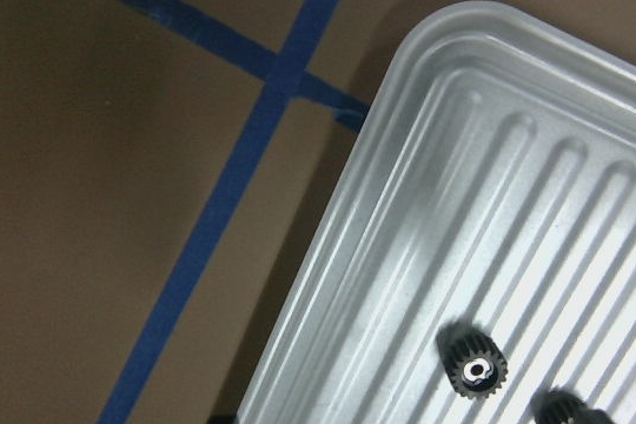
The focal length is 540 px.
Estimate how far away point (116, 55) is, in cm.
17.9
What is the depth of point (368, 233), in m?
0.194
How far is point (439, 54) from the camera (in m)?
0.177
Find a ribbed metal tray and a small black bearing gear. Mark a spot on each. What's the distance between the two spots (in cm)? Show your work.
Ribbed metal tray: at (537, 192), depth: about 19.1 cm
Small black bearing gear: at (474, 362), depth: about 20.0 cm
Difference in the image plane: about 6.5 cm
Depth difference = 20.0 - 19.1 = 0.9 cm
Total distance = sqrt(difference in the image plane^2 + depth difference^2) = sqrt(6.5^2 + 0.9^2) = 6.6 cm
